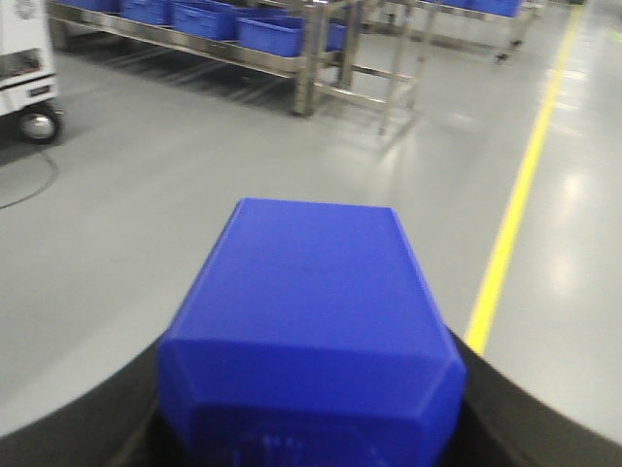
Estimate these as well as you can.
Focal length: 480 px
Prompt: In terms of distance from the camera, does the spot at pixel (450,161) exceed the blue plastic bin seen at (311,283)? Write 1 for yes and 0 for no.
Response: 1

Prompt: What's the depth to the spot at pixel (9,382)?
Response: about 4.1 ft

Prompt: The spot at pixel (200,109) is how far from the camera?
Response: about 9.4 ft

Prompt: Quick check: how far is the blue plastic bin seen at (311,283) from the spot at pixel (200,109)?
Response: about 9.6 ft

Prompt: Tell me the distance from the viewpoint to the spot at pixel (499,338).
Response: about 5.1 ft

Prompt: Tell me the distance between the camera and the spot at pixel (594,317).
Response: about 5.5 ft

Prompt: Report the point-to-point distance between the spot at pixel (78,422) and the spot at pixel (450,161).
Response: about 8.8 ft

